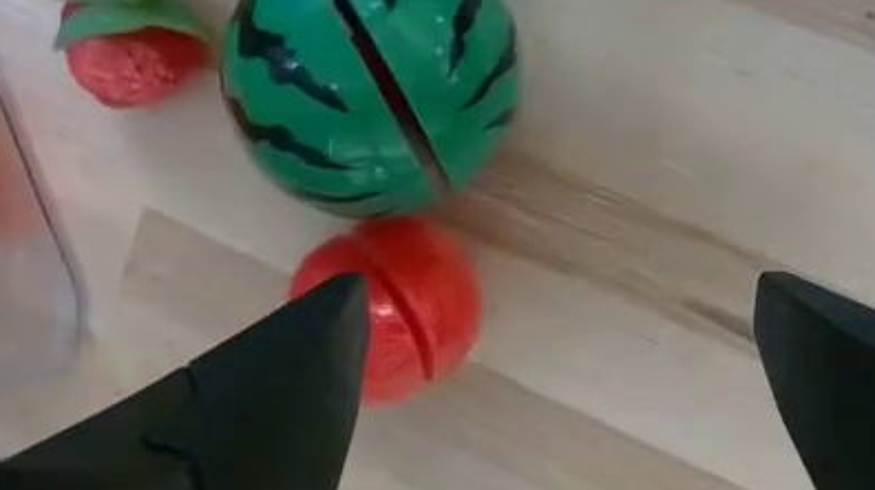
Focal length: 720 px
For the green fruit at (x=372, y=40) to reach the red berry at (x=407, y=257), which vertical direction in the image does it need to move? Down
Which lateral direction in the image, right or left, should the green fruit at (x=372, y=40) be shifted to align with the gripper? Right
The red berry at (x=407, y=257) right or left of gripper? Left
